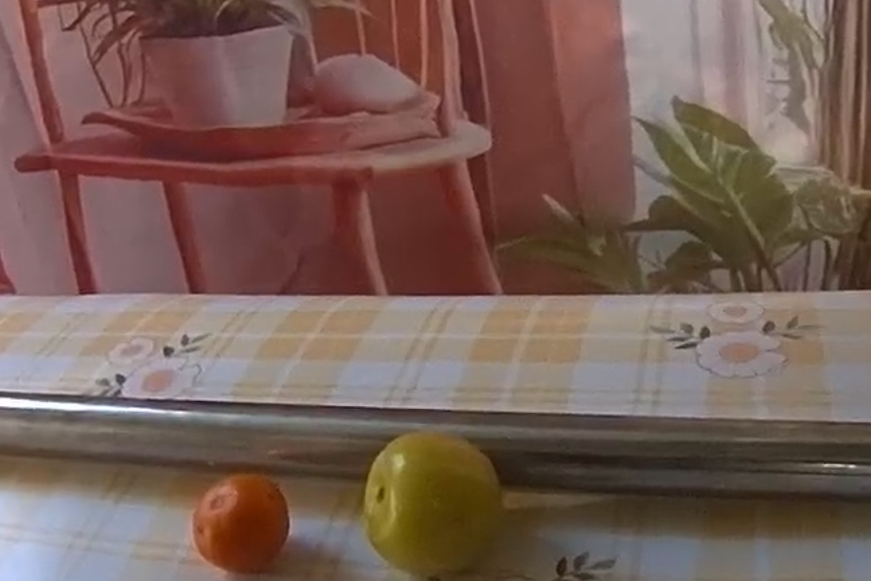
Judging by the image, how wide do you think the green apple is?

about 4.8 centimeters

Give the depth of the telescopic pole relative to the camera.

about 34.0 centimeters

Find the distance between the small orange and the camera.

about 33.6 centimeters

